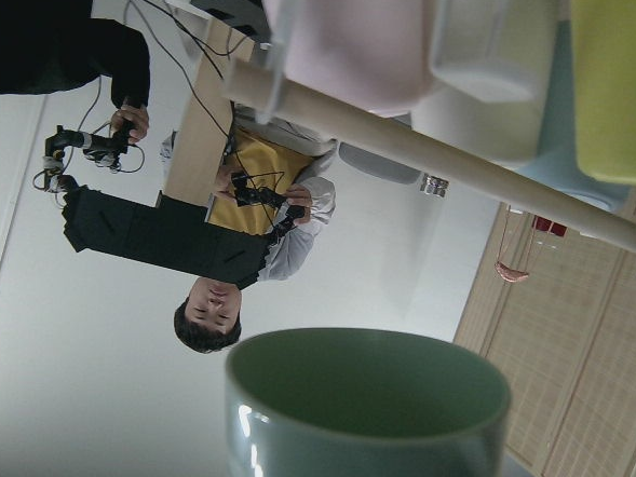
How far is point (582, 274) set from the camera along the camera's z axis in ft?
5.769

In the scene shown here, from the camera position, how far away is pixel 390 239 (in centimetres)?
259.1

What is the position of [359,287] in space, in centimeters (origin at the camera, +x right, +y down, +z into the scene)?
(21.1, 25.3, 258.5)

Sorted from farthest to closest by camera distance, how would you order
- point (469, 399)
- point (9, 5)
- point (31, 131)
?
point (31, 131), point (9, 5), point (469, 399)

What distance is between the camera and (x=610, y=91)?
0.540ft

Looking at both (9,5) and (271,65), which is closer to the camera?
(271,65)

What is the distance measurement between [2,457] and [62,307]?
764 millimetres

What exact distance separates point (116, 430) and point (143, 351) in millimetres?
414

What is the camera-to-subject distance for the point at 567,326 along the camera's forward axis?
5.720 ft

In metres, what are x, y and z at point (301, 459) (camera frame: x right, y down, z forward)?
(-0.004, 0.048, 0.109)

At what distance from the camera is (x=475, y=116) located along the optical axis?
229mm

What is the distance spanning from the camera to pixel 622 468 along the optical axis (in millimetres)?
1325

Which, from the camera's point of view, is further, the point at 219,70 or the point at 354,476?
the point at 219,70

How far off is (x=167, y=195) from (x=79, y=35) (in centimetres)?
62.4

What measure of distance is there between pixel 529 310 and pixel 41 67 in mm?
1848

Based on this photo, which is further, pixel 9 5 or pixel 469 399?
pixel 9 5

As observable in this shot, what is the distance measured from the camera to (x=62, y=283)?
225.7cm

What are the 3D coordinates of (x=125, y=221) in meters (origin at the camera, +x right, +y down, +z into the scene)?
(-0.402, -0.035, 1.047)

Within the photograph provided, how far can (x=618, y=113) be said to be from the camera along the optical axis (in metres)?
0.163

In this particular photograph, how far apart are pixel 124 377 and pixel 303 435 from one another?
2541mm

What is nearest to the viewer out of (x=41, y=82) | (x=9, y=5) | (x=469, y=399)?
(x=469, y=399)

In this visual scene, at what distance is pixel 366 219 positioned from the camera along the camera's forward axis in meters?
2.544

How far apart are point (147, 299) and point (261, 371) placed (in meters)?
2.361
